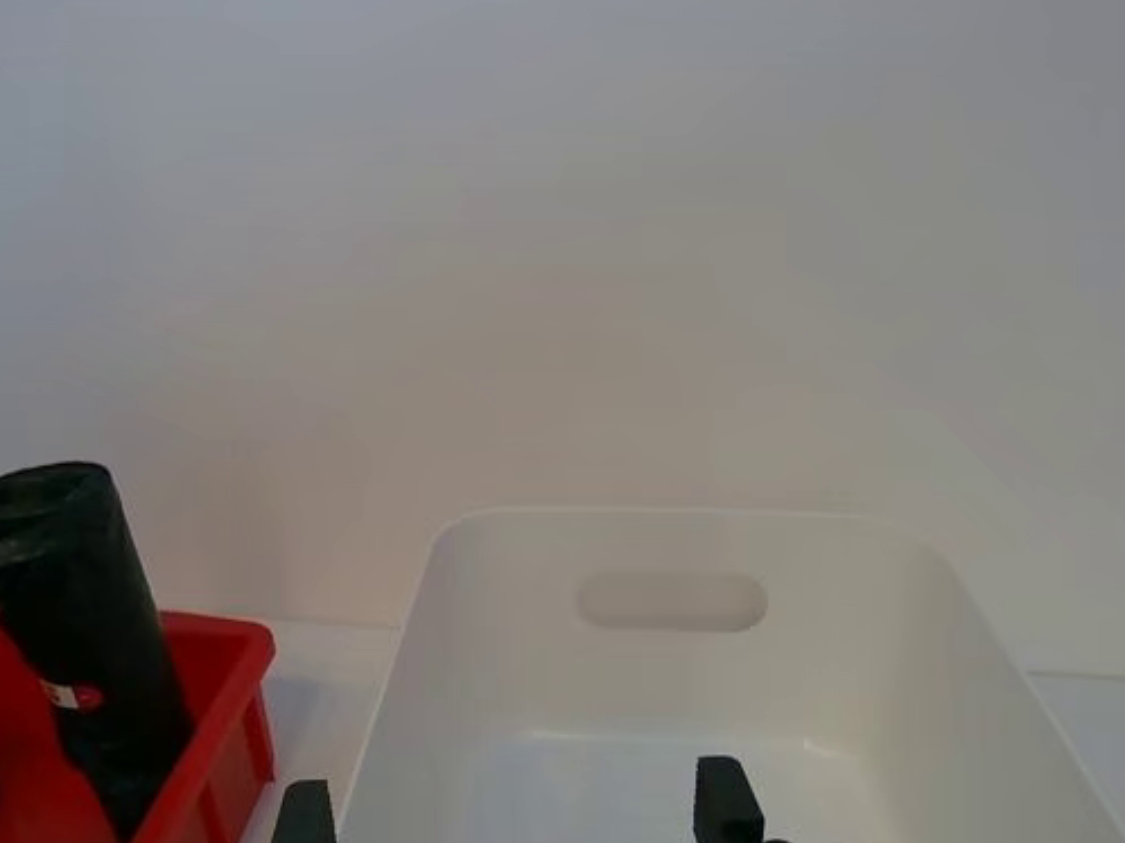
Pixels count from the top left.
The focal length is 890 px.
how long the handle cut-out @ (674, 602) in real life 3 inches
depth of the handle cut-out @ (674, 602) 15 inches
